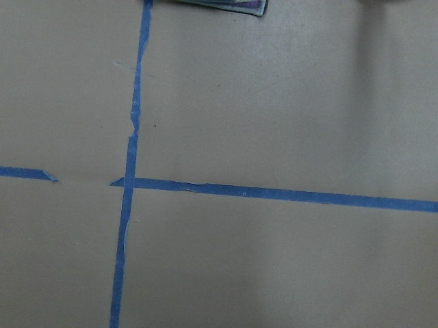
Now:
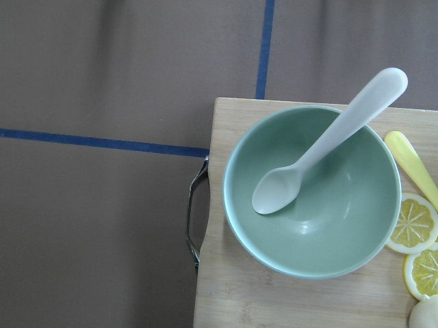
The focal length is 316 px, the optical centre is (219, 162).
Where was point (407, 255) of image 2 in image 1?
out of view
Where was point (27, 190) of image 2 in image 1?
[282, 261]
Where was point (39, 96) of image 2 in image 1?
[286, 146]
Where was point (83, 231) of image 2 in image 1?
[360, 311]
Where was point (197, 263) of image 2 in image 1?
out of view
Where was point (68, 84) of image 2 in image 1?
[322, 130]
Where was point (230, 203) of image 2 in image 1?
out of view
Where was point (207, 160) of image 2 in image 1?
out of view
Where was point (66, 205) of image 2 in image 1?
[335, 279]
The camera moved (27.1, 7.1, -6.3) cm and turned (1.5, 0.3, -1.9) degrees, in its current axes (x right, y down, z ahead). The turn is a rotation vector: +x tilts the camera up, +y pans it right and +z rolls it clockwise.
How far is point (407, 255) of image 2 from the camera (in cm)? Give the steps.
In image 1: out of view, so can't triangulate
Depth: about 30.4 cm
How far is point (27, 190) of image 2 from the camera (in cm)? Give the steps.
In image 1: (282, 261)
Lens distortion: small
Without the rotation = (282, 261) rotated by (-1.5, -0.3, 1.9) degrees = (277, 272)
Disparity in x = 277 - 27 = 250 px
Pixels from centre = 277 - 219 = 58 px
Depth = (focal length * move right - pixels from centre * move ahead) / disparity = (316 * 27.1 - 58 * (-6.3)) / 250 = (8563.6 - (-365.4)) / 250 = 8929 / 250 = 35.7 cm
